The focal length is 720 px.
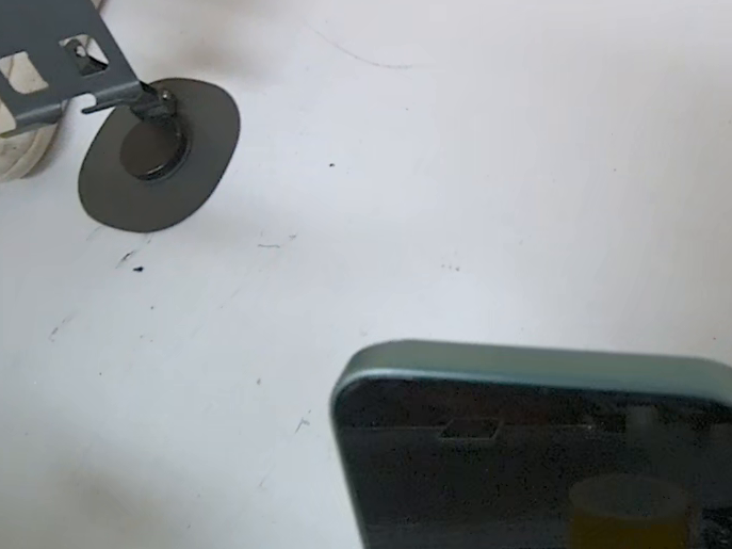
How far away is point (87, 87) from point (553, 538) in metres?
0.303

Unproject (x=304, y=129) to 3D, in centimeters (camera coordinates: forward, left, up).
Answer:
(38.2, 2.7, 6.9)

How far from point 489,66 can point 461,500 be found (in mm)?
272

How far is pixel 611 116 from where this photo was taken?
317mm

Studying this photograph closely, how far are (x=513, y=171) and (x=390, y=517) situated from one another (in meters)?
0.227

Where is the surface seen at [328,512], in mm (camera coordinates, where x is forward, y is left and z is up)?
(309, 11, -88)

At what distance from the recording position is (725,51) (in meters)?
0.305

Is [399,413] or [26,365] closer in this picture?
[399,413]

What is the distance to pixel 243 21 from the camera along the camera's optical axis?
424 millimetres

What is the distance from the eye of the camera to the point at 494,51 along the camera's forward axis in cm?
35.5

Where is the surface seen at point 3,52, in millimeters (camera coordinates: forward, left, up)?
(350, 145, 89)

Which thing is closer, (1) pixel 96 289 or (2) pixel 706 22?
(2) pixel 706 22

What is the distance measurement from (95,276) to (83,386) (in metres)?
0.051

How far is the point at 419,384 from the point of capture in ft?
0.366

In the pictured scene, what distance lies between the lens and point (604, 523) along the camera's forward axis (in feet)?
0.371

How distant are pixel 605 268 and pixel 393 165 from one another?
116 mm

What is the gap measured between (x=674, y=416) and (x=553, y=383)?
0.018m

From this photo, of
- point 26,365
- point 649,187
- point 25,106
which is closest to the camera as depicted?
point 649,187

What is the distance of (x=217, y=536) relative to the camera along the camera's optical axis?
324 mm

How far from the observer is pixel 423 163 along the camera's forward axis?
34.8cm

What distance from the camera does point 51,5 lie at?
1.091ft

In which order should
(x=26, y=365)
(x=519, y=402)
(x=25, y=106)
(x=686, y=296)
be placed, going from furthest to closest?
(x=26, y=365)
(x=25, y=106)
(x=686, y=296)
(x=519, y=402)

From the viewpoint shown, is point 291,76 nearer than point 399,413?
No
